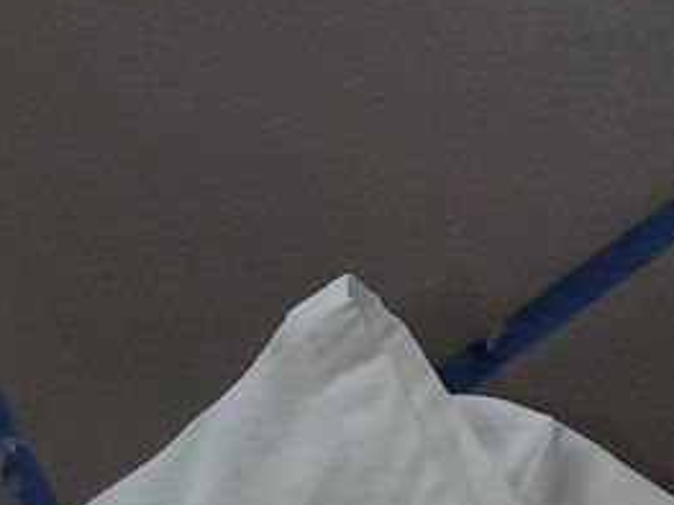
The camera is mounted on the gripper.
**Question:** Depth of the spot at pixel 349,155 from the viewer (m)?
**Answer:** I'd say 0.333 meters.

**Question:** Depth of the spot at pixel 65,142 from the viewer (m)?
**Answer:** I'd say 0.371 meters.

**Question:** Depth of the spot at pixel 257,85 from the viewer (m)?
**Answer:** I'd say 0.351 meters.

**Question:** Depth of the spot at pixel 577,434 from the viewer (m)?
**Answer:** I'd say 0.283 meters.

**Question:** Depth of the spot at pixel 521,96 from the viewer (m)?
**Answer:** I'd say 0.318 meters.

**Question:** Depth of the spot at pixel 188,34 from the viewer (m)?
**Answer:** I'd say 0.364 meters.

